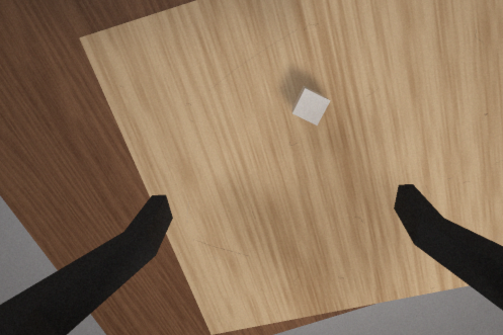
What do the fingertips have to move, sideways, up/down and forward/back, to reach the block? Use a full sentence.
Along the gripper's own axes, the block is offset from the fingertips by 19 mm to the right, 9 mm up and 75 mm forward.
left or right of the jaws: the spot at pixel x=417, y=94
Use a full sentence.
To center on the spot at pixel x=417, y=94, the arm must translate right.
Given the gripper's current pointing direction, how far ahead of the fingertips is the spot at pixel x=417, y=94? Use a full sentence.
The spot at pixel x=417, y=94 lies ahead of the gripper tips, along the gripper axis, by 90 mm.
